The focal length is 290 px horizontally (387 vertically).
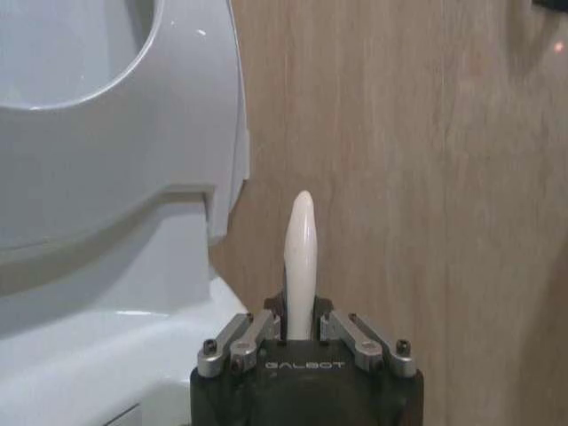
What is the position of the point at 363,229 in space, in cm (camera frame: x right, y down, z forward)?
(12.0, 1.2, 44.7)

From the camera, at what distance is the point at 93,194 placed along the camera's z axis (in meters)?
0.208

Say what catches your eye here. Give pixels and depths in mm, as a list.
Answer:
- toilet brush (299,256): 178 mm

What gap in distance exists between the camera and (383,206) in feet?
1.412

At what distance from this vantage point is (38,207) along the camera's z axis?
0.183 meters

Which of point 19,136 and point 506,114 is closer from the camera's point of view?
point 19,136

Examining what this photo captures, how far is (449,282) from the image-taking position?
1.258 feet

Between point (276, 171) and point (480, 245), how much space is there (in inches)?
12.94

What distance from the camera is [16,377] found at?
168 mm

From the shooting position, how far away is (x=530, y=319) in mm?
339

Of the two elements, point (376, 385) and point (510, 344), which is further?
point (510, 344)

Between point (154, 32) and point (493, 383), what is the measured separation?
0.471 metres

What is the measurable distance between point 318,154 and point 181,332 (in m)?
0.323

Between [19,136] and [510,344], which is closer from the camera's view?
[19,136]

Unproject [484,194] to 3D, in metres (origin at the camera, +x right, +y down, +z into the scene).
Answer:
(0.253, -0.023, 0.363)

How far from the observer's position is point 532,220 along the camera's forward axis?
1.109ft

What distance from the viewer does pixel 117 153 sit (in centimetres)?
21.5

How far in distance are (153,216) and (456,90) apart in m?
0.389
